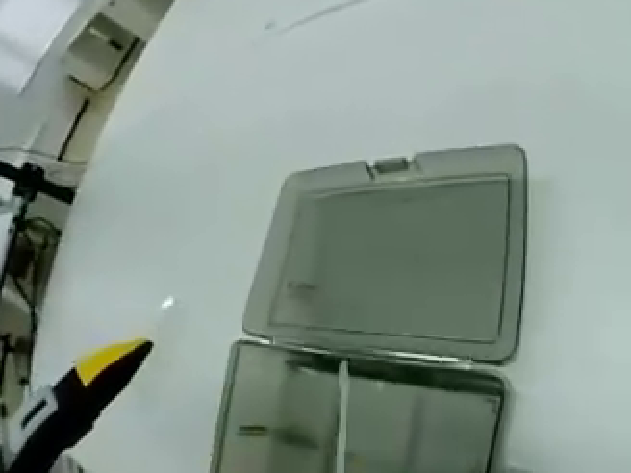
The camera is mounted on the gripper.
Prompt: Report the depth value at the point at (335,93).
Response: Around 35 cm.

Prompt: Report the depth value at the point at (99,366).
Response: Around 20 cm.

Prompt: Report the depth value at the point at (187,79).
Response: Around 58 cm.

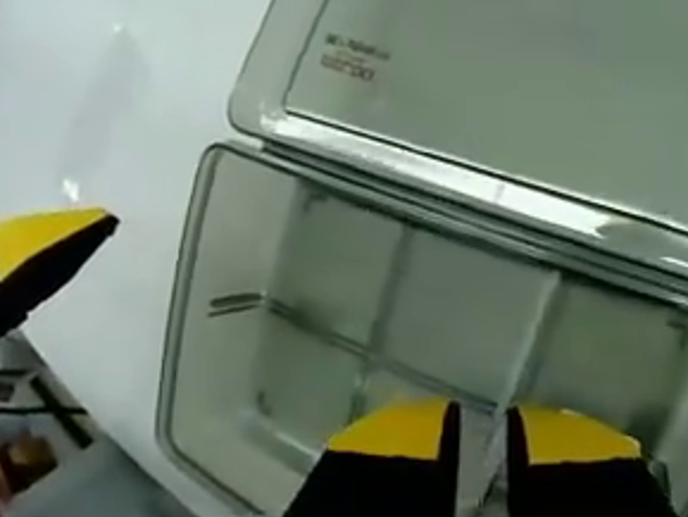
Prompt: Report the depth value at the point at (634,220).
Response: Around 10 cm.

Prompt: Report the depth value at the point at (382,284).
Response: Around 17 cm.

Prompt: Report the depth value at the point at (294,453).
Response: Around 20 cm.

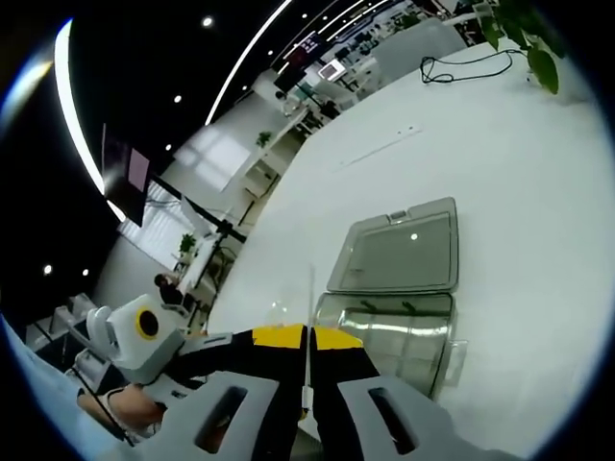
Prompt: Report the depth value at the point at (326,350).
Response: Around 8 cm.

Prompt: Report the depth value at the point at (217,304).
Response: Around 69 cm.

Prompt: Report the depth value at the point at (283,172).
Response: Around 397 cm.

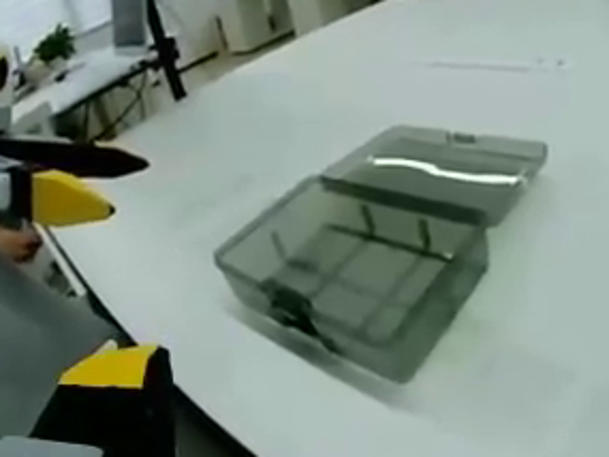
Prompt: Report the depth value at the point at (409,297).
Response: Around 30 cm.

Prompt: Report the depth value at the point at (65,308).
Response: Around 34 cm.

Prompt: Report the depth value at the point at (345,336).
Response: Around 25 cm.

